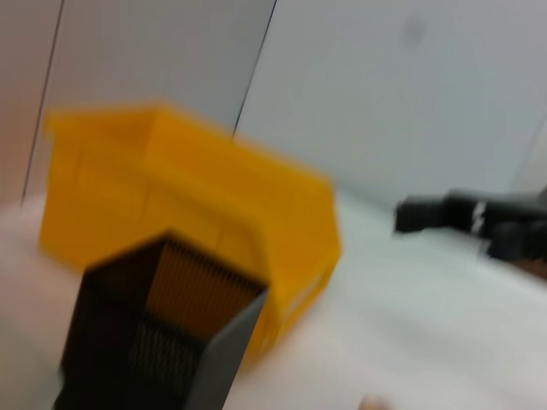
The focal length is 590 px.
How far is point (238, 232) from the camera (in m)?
0.397
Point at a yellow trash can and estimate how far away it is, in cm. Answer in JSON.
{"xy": [136, 173], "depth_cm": 42.2}
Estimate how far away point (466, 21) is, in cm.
77.2
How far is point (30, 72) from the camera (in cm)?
48.0
